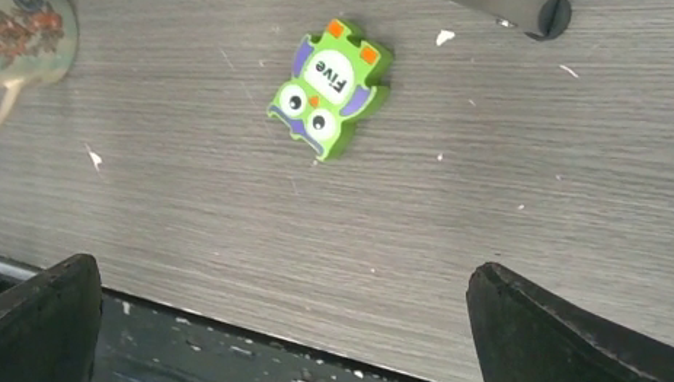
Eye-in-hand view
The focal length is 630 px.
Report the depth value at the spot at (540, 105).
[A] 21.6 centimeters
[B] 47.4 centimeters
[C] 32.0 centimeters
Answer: C
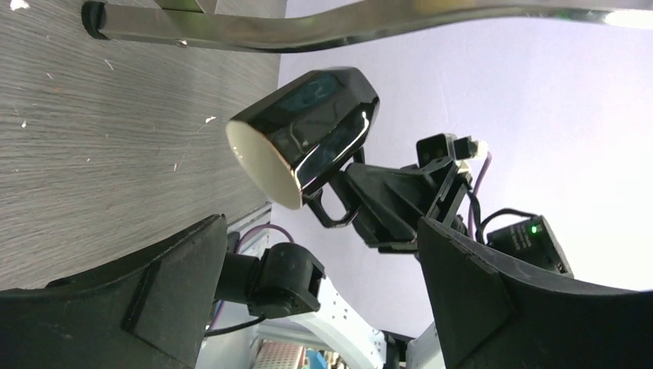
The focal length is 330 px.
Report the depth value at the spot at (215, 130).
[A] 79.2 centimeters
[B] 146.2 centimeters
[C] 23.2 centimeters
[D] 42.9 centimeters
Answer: D
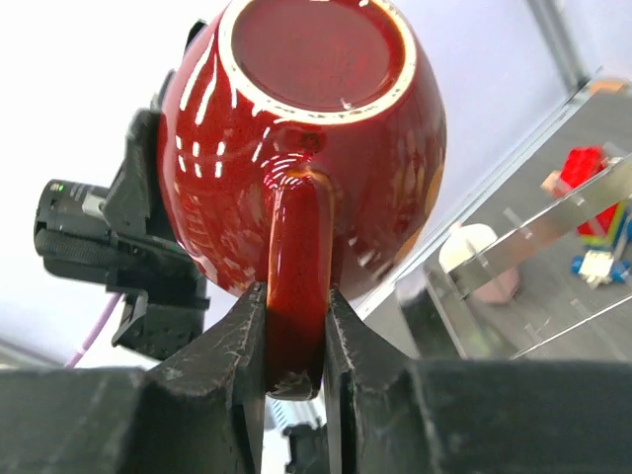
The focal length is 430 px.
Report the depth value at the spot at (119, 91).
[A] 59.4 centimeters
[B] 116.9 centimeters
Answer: A
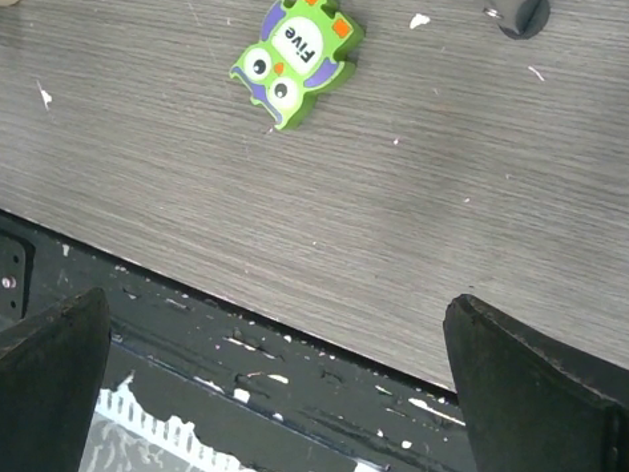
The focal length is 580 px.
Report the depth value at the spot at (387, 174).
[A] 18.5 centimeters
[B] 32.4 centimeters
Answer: B
